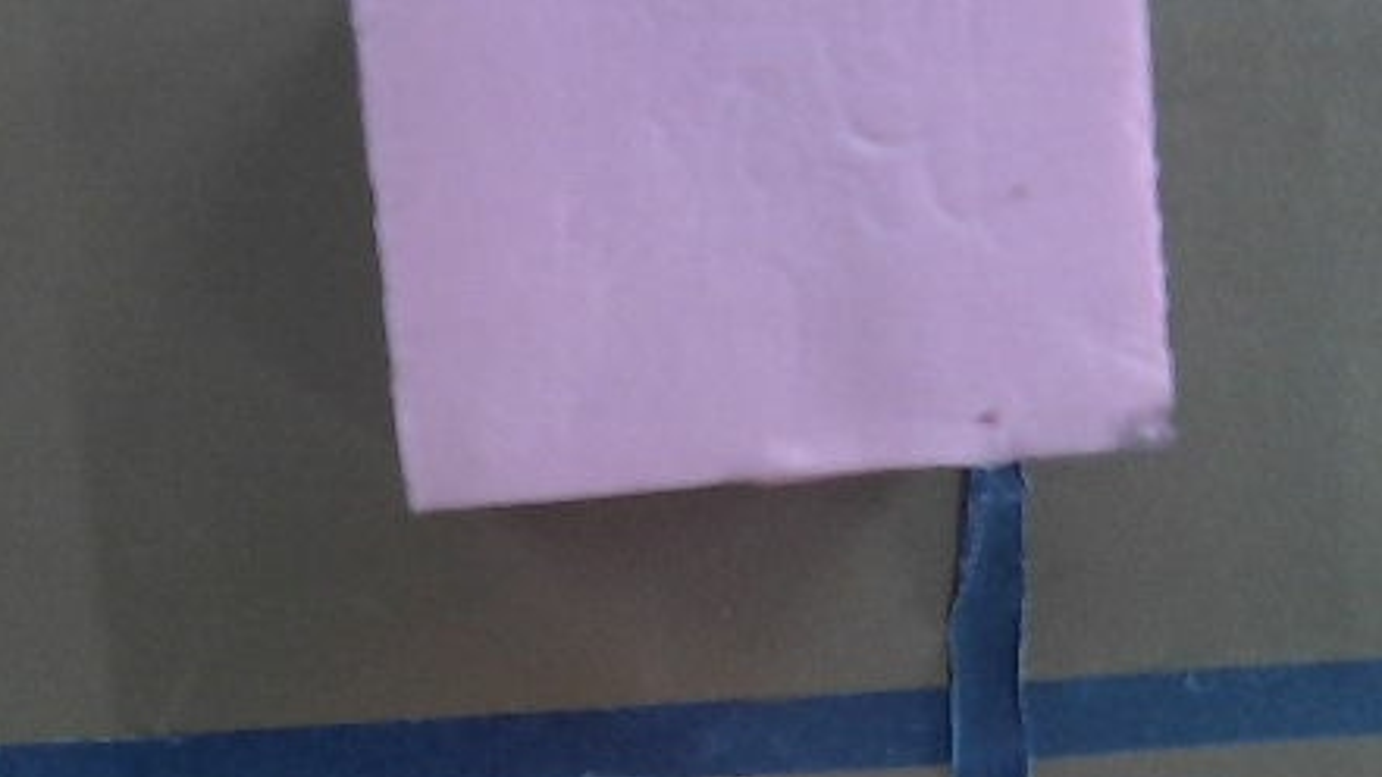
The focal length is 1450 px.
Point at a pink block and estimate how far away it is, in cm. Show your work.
Position in the image: (756, 45)
Edges: (367, 129), (1145, 69)
Size in the image = sqrt((1145 - 367)^2 + (129 - 69)^2) = 780 px
True size ≈ 6.1 cm
Distance = focal length * true size / size in the image = 1450 * 6.1 / 780 = 11.3 cm
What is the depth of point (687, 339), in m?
0.113
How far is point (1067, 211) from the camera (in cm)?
11.4
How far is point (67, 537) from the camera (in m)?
0.169
